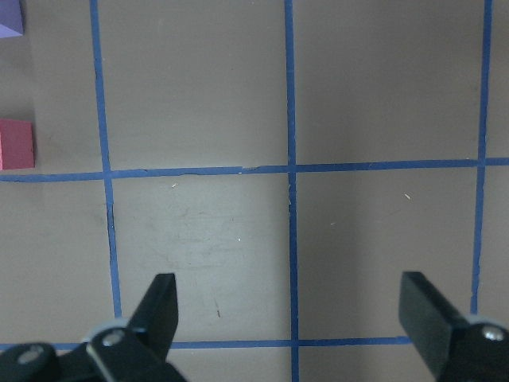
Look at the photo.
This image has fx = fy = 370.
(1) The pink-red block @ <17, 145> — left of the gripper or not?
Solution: yes
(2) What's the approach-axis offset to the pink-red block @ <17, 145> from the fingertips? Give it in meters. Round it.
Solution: 0.30
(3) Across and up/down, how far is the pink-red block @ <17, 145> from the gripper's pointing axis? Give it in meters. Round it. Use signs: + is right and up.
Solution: -0.32, 0.03
